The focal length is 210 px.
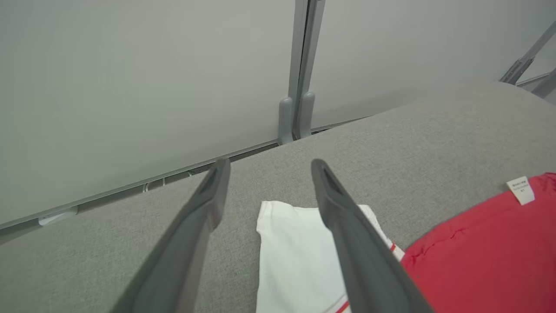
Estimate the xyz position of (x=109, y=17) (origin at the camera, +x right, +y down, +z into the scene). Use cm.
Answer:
(-26.6, -21.1, 32.1)

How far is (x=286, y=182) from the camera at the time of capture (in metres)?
0.287

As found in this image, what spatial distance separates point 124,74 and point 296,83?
38.3cm

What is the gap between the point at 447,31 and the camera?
61.6 centimetres

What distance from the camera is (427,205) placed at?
0.253 m

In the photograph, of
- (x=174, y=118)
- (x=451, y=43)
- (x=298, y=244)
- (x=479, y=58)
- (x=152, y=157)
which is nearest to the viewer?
(x=298, y=244)

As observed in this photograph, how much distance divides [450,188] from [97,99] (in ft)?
1.998

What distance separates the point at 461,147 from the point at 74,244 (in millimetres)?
545

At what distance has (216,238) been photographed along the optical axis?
23.8 centimetres

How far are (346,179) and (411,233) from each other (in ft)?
0.306

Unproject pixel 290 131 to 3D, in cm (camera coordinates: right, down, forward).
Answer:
(4.2, -6.1, 67.8)

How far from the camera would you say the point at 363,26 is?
50.8 centimetres

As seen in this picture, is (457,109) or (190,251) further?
(457,109)

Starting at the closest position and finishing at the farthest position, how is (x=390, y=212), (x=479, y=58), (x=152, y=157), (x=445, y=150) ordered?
1. (x=390, y=212)
2. (x=445, y=150)
3. (x=152, y=157)
4. (x=479, y=58)

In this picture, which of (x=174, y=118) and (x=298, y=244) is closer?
(x=298, y=244)

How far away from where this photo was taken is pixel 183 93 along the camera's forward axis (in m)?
0.461

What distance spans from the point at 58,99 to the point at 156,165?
0.257 meters

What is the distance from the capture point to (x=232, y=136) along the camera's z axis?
0.611m

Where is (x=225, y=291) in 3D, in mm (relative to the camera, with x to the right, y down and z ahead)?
(-50, 137, 202)

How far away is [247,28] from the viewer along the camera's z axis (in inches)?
16.35

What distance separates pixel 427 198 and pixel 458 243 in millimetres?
58

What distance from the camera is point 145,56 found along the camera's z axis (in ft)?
1.254

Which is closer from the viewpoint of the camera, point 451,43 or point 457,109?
point 457,109
